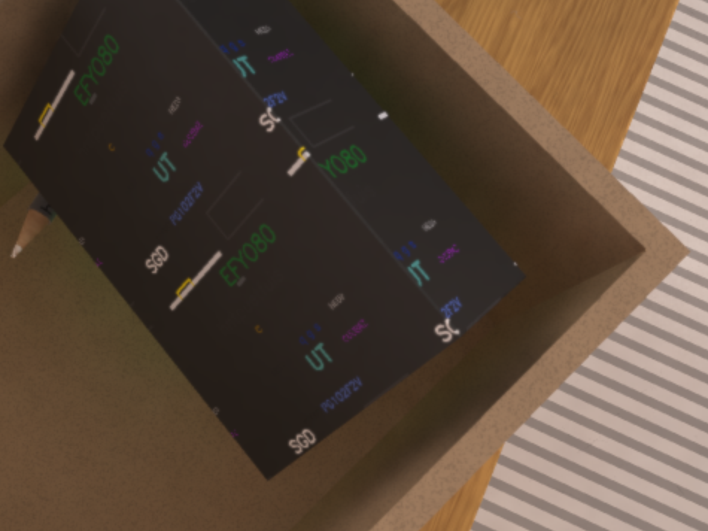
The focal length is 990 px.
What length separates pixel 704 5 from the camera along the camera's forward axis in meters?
1.641

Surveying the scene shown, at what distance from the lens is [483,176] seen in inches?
19.95

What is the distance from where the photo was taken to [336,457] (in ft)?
2.018

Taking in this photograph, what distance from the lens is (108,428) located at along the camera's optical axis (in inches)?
23.47

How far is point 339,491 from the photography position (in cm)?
57.0

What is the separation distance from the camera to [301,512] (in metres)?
0.605

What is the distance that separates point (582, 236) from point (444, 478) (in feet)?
0.459

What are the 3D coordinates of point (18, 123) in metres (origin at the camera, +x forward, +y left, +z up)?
(0.485, 0.169, 0.072)

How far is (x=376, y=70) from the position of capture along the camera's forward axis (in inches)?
20.11

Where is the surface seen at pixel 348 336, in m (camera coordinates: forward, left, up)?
(0.420, 0.003, -0.030)

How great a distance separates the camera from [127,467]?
59.3 cm

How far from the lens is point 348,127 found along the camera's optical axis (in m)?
0.421

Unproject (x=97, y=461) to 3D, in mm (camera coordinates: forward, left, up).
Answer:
(591, 156, -120)
